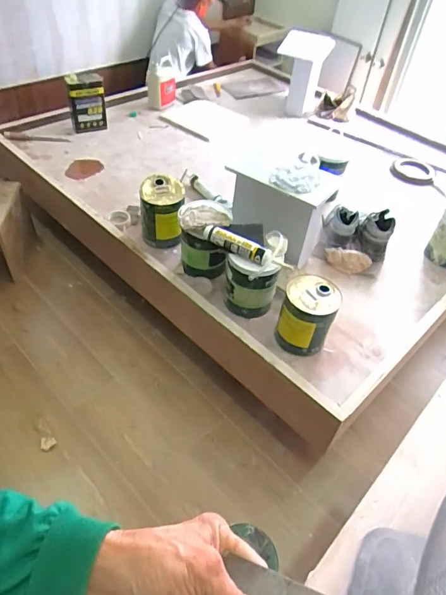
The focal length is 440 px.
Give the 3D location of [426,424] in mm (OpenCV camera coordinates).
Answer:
(473, 296, 1029)

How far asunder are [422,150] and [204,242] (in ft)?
4.82

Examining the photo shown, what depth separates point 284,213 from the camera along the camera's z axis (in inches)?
59.74

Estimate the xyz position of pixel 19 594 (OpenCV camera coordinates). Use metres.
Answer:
(-0.134, 0.195, 0.291)

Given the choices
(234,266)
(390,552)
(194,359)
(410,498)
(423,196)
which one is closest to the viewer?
(390,552)

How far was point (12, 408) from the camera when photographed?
1546 mm

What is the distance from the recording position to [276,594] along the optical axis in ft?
0.96

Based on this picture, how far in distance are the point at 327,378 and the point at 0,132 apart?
79.79 inches

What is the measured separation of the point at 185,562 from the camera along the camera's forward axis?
0.28 metres

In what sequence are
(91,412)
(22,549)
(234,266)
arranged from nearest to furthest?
1. (22,549)
2. (234,266)
3. (91,412)

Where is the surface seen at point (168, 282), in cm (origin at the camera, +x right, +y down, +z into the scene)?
(-19.4, -5.3, 157.2)

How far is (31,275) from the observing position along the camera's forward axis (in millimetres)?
2153

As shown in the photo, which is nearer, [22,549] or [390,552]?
[22,549]

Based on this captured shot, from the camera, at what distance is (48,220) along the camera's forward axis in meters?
2.30

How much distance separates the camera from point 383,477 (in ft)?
3.08

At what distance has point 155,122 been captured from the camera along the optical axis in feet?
8.50

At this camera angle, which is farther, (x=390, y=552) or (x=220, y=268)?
(x=220, y=268)

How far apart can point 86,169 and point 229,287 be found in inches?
43.98

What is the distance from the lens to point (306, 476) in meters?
1.49

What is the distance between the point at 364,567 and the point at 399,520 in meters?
0.14

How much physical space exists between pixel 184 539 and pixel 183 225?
1.23 meters

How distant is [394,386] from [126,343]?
1.12 meters
